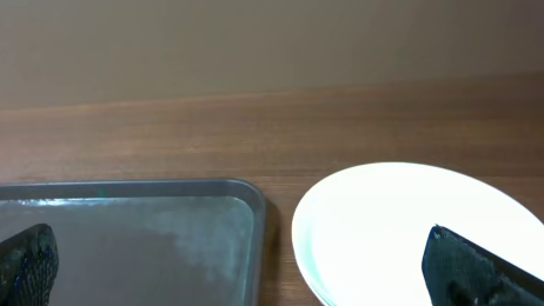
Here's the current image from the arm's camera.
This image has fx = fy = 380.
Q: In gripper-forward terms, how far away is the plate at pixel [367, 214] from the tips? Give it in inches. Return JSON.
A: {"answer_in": 7.6}
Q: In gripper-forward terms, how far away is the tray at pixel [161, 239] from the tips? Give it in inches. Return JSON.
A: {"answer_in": 7.7}
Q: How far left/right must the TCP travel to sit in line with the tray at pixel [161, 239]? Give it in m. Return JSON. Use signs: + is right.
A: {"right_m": -0.073}
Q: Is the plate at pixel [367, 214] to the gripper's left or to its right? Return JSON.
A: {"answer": "right"}
